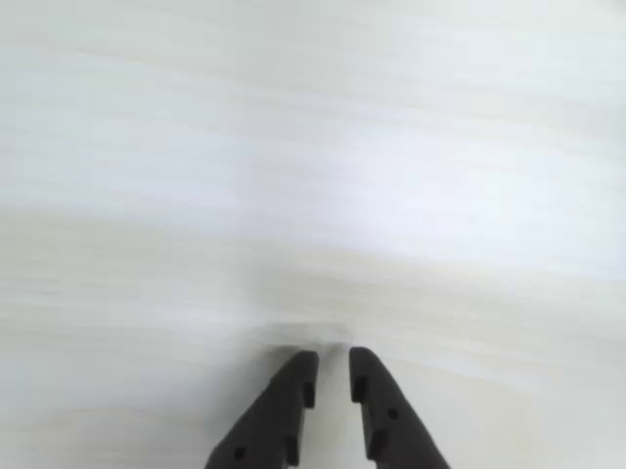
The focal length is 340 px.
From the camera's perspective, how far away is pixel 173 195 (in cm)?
12.3

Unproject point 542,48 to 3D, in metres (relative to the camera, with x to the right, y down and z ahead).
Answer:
(0.097, -0.079, 0.126)

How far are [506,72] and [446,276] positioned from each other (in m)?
0.079

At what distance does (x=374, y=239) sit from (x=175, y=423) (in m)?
0.098

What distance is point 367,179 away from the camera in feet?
0.408

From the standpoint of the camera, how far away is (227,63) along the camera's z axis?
0.124m

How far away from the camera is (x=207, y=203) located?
0.122 meters

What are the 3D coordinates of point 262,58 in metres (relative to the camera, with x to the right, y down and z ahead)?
(-0.008, -0.072, 0.123)

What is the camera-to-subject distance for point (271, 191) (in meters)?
0.122

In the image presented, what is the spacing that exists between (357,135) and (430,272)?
0.187ft

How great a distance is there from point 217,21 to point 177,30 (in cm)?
1.5

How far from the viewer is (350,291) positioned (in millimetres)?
124

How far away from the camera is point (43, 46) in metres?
0.123

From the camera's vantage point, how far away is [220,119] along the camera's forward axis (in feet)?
0.404

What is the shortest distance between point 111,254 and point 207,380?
0.188ft

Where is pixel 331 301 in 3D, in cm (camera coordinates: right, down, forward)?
(1.7, 1.6, 12.4)

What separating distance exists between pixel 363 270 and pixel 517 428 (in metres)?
0.082

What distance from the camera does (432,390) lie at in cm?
12.5
